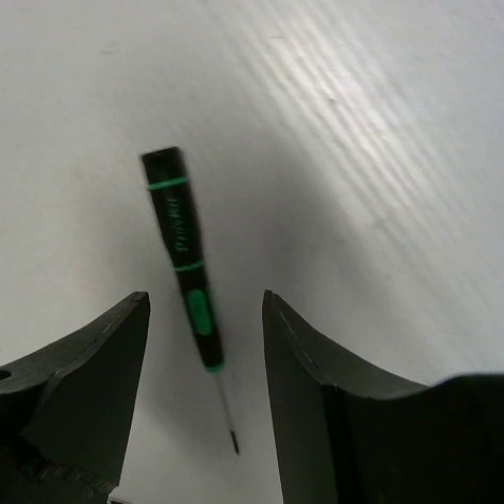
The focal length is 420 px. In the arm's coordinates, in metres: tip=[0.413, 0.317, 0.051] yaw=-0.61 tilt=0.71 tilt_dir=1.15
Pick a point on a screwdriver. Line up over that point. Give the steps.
Screwdriver: at (180, 235)
Spot straight below the gripper: (220, 279)
Gap right in the picture ≈ -0.015 m
Gap up in the picture ≈ 0.020 m
Picture right, in the arm's axes = (cos(yaw), sin(yaw)) = (cos(-0.61), sin(-0.61)) = (0.820, -0.573)
Picture up, in the arm's axes = (-sin(yaw), cos(yaw)) = (0.573, 0.820)
Move = gap right × picture right + gap up × picture up = -0.015 × (0.820, -0.573) + 0.020 × (0.573, 0.820) = (-0.001, 0.025) m
Target = tip + move = (0.413, 0.317) + (-0.001, 0.025) = (0.412, 0.342) m
Length of the move = √((-0.001)² + 0.025²) = 0.025 m
Already lined up (within 0.02 m)? 0.025 ≥ 0.02, so no
